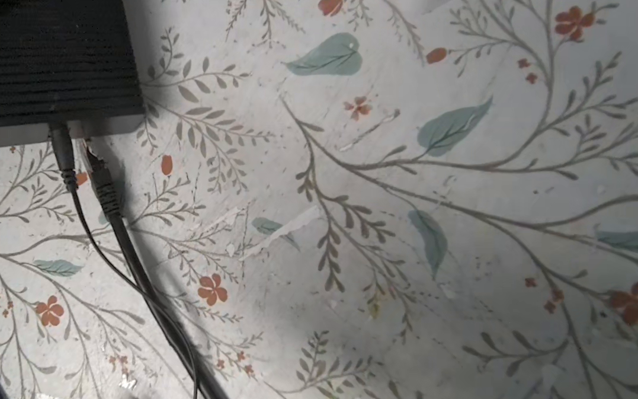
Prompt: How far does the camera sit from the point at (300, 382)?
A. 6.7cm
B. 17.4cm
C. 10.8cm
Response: B

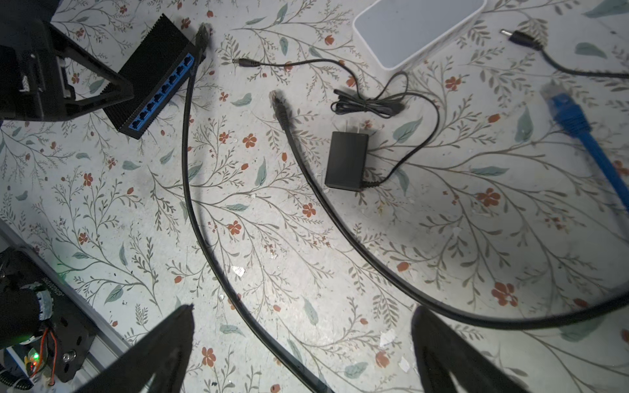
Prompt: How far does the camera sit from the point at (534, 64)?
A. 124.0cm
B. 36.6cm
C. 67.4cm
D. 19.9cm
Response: D

